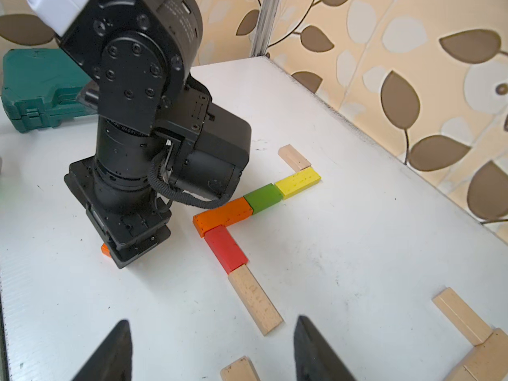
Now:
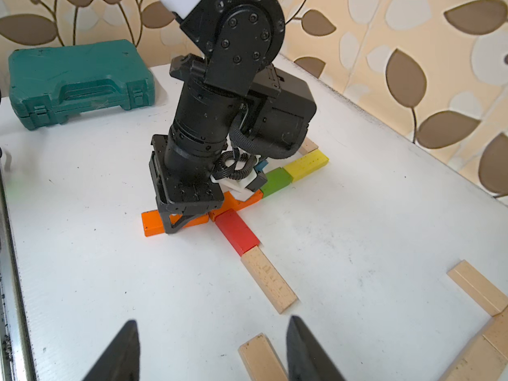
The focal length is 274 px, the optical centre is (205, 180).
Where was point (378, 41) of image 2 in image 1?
[375, 62]
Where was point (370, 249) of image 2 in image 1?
[358, 272]
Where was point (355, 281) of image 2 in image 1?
[341, 305]
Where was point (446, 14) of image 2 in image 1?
[441, 40]
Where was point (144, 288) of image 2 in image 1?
[128, 303]
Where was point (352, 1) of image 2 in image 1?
[350, 20]
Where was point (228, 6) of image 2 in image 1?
moved
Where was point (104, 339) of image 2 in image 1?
[84, 356]
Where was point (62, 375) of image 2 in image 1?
out of view
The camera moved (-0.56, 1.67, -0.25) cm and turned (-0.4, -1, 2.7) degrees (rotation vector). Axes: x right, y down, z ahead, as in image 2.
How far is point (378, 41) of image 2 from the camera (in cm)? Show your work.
Match in image 1: (375, 62)
Lens distortion: small, but non-square pixels can throw off triangulation
Estimated depth ≈ 55.4 cm
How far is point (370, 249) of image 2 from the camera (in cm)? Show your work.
Match in image 1: (358, 272)
Lens distortion: small, but non-square pixels can throw off triangulation
Estimated depth ≈ 39.0 cm
